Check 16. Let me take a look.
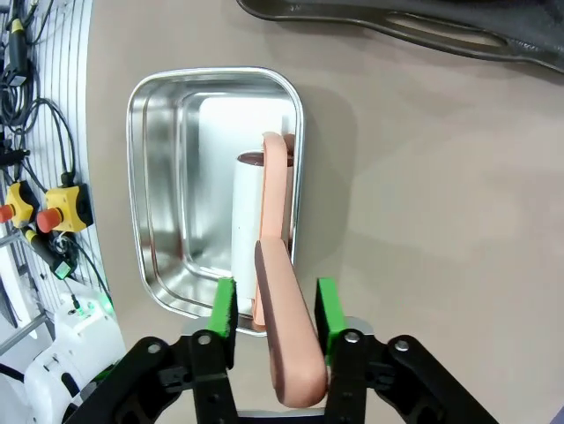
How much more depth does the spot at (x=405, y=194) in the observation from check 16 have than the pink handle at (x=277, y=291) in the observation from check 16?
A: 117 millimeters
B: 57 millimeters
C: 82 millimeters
C
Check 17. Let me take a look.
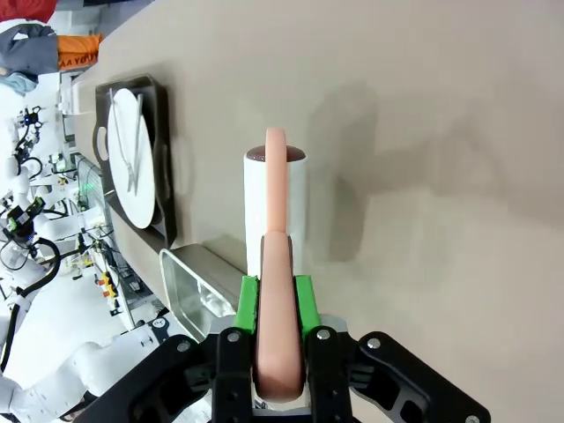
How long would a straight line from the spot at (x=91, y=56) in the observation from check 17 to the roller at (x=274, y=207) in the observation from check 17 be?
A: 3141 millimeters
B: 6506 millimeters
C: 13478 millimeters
A
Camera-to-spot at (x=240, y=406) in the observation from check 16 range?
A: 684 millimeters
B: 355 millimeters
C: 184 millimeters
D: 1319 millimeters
B
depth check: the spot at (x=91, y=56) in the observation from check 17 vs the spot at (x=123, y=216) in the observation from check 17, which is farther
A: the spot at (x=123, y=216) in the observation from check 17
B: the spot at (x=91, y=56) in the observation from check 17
B
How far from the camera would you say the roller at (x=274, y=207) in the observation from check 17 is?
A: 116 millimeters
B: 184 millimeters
B
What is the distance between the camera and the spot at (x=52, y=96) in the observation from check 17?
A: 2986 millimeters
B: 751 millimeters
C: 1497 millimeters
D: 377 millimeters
A
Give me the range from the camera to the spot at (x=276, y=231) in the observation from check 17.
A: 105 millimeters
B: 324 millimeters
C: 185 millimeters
C
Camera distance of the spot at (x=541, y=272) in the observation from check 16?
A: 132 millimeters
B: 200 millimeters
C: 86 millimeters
B
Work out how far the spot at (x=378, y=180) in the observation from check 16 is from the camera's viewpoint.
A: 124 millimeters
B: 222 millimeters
B
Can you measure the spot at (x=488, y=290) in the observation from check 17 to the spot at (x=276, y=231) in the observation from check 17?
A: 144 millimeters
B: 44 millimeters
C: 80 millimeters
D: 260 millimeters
A
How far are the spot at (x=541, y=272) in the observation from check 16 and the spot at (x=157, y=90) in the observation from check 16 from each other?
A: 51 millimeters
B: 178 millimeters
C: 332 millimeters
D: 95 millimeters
C
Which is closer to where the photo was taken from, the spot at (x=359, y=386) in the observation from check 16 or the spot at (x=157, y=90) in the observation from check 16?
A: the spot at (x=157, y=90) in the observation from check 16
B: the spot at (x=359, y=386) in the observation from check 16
B
